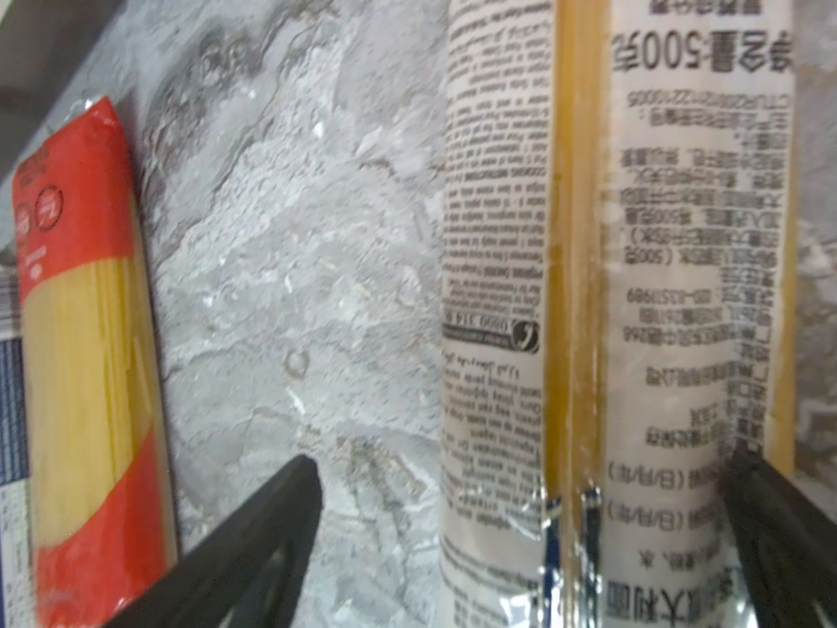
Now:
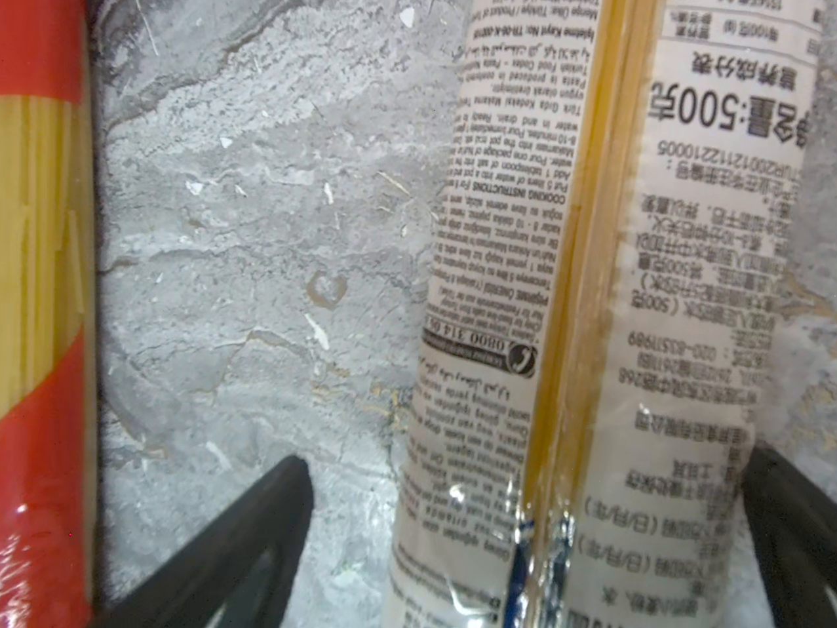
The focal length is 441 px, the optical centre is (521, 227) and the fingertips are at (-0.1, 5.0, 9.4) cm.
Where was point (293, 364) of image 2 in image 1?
[284, 431]
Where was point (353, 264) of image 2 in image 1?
[311, 339]
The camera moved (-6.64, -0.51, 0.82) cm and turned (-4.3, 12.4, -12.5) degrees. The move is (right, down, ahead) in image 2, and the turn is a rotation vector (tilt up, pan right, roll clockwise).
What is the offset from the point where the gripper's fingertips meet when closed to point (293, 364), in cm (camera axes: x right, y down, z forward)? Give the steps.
In image 1: (284, 431)
Lens distortion: small
Corrected for the turn = (284, 431) rotated by (4.3, -12.4, 12.5) degrees = (109, 349)
Shift in x = 109 − 293 = -184 px
Pixels from centre = 109 − 521 = -412 px
Depth = (focal length × move right − pixels from centre × move ahead) / shift = (441 × (-6.64) − (-412) × 0.82) / (-184) = (-2928.24 − (-337.84)) / (-184) = -2590.4 / (-184) = 14.1 cm
Right of the camera ≈ -7.3 cm
Down from the camera ≈ 4.1 cm
Offset = (right, down, depth) − fingertips = (-7.3, 4.1, 14.1) − (-0.1, 5.0, 9.4) = (-7.2, -0.9, 4.7) cm
Between the fingers? no
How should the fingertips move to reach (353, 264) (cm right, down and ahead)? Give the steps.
In image 1: (311, 339)
Lens distortion: small
Corrected for the turn = (311, 339) rotated by (4.3, -12.4, 12.5) degrees = (163, 253)
Shift in x = 163 − 353 = -190 px
Pixels from centre = 163 − 521 = -358 px
Depth = (focal length × move right − pixels from centre × move ahead) / shift = (441 × (-6.64) − (-358) × 0.82) / (-190) = (-2928.24 − (-293.56)) / (-190) = -2634.68 / (-190) = 13.9 cm
Right of the camera = (x − centre x) × depth / focal length = (353 − 521) × 13.9 / 441 = -5.3 cm
Down from the camera = (y − centre y) × depth / focal length = (264 − 227) × 13.9 / 441 = 1.2 cm
Offset = (right, down, depth) − fingertips = (-5.3, 1.2, 13.9) − (-0.1, 5.0, 9.4) = (-5.2, -3.8, 4.5) cm
Between the fingers? no
